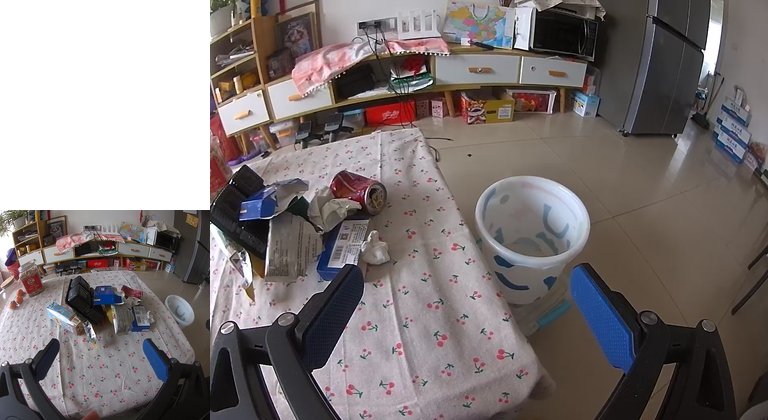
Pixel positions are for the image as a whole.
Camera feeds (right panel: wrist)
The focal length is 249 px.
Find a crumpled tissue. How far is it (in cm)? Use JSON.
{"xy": [375, 255], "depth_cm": 28.3}
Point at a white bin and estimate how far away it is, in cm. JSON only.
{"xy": [530, 229], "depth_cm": 52.0}
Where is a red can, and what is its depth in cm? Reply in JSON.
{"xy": [359, 191], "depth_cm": 32.7}
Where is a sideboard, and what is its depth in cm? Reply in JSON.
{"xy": [425, 75], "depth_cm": 115.5}
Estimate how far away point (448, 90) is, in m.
1.27
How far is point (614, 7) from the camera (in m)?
1.04
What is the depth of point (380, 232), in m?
0.33
